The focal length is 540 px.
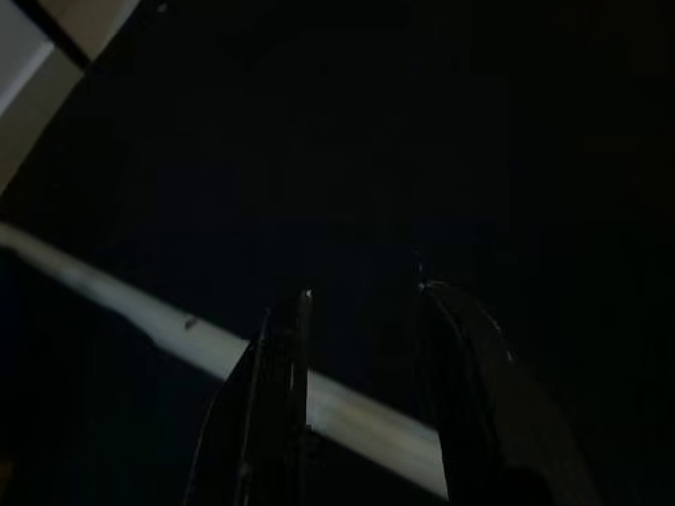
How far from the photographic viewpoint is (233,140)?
941 mm

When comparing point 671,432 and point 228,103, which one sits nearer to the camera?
point 671,432

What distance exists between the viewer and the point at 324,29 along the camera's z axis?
1.000 meters

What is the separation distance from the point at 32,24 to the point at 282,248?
630 millimetres

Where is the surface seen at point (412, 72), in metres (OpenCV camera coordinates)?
(0.129, -0.312, 0.928)

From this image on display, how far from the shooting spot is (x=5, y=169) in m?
1.001

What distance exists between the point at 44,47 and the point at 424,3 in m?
0.713

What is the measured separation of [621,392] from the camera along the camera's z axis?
27.38 inches

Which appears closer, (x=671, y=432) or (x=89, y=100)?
(x=671, y=432)

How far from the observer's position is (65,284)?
0.901 m

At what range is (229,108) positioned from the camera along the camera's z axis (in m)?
0.970

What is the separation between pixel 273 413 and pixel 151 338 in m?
0.820

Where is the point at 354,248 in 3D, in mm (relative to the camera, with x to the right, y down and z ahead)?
(26, -8, 826)

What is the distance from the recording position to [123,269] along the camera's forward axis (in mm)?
888

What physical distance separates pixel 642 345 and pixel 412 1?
69.5cm

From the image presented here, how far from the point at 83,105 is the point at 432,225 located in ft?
2.366

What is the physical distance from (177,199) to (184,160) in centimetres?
7.6

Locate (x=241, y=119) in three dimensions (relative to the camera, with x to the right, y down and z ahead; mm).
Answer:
(-171, -239, 955)

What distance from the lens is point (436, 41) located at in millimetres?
945

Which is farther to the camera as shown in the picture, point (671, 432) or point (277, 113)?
point (277, 113)

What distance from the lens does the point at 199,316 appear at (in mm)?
834
